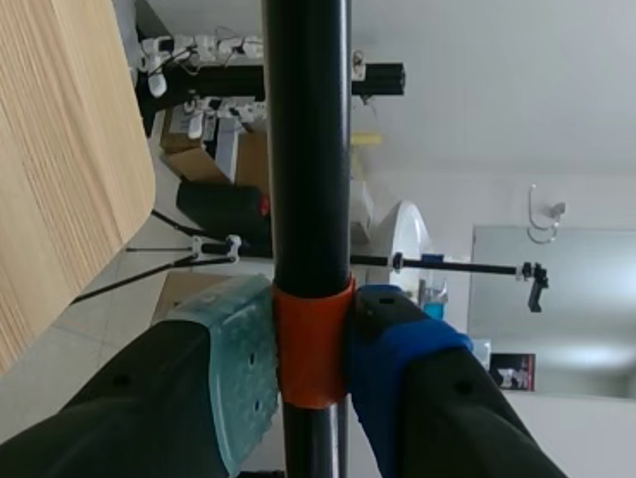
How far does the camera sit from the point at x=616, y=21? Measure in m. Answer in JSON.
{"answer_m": 1.77}
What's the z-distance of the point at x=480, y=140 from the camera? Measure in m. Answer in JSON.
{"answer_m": 2.39}
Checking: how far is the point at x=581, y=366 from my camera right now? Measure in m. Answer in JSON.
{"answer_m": 2.34}
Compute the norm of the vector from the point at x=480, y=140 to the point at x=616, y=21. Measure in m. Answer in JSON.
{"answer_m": 0.69}
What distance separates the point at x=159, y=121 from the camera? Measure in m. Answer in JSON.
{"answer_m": 2.26}
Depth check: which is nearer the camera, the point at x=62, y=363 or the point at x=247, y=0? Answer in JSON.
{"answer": "point at x=62, y=363"}
